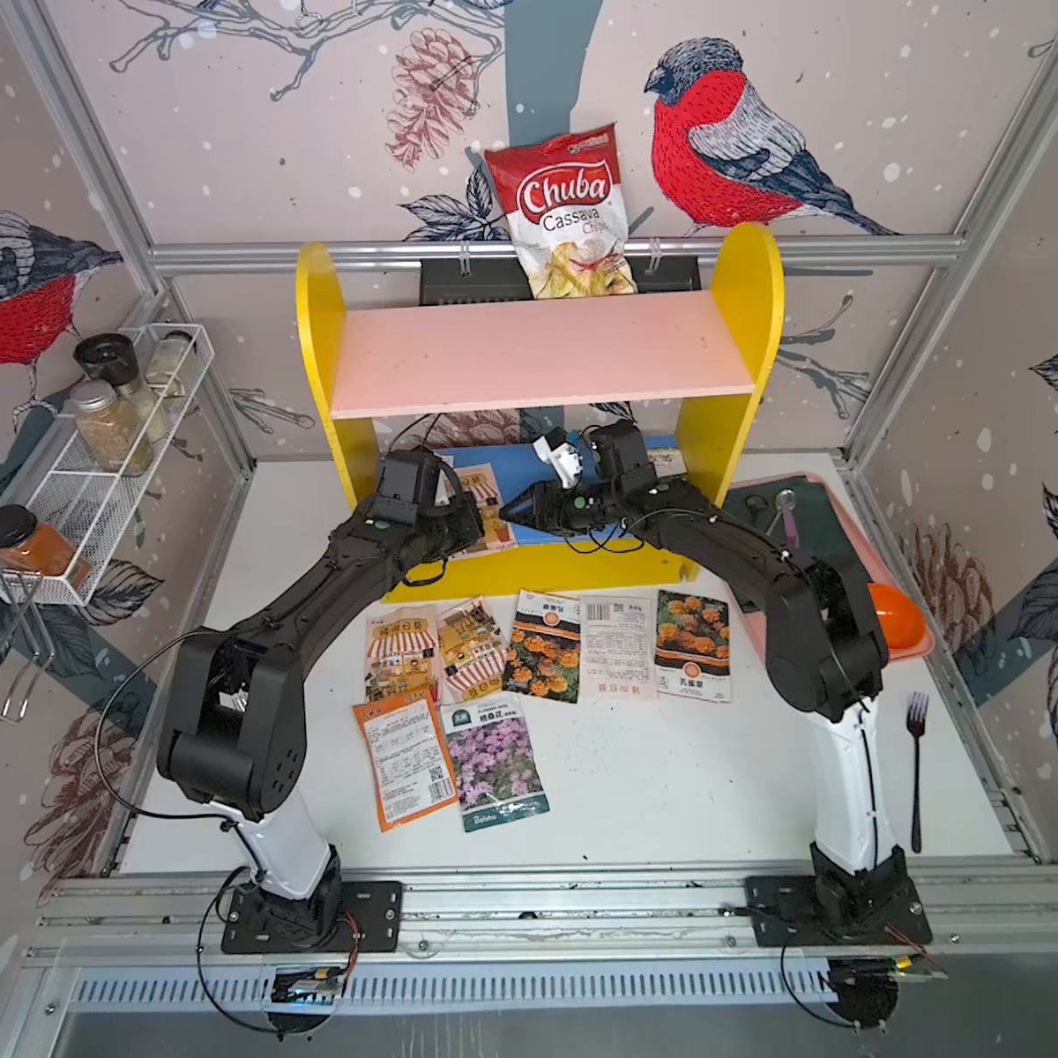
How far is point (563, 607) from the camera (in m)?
1.013
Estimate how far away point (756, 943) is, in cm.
73.2
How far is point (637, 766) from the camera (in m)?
0.866
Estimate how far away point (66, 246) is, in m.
0.817
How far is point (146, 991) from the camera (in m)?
0.707
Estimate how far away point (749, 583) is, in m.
0.622
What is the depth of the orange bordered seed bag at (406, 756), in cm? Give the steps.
Actual size: about 16.9 cm
Edges: (391, 694), (421, 817)
Size in the image = sqrt((421 - 391)^2 + (817 - 694)^2) = 127 px
Focal length: about 640 px
Depth = focal length * actual size / size in the image = 640 * 16.9 / 127 = 85.2 cm
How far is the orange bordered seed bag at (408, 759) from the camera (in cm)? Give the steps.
Actual size: about 10.7 cm
Edges: (369, 768), (446, 750)
Size in the image = sqrt((446 - 369)^2 + (768 - 750)^2) = 79 px
Depth = focal length * actual size / size in the image = 640 * 10.7 / 79 = 86.7 cm
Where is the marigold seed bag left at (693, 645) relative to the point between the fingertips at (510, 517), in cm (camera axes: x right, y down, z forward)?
27.8, 19.5, 4.5
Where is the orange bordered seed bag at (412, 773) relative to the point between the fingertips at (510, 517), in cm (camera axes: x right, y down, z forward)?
-12.9, 33.9, -7.6
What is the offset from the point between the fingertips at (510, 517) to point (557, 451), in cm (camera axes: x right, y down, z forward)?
6.7, -9.3, -3.7
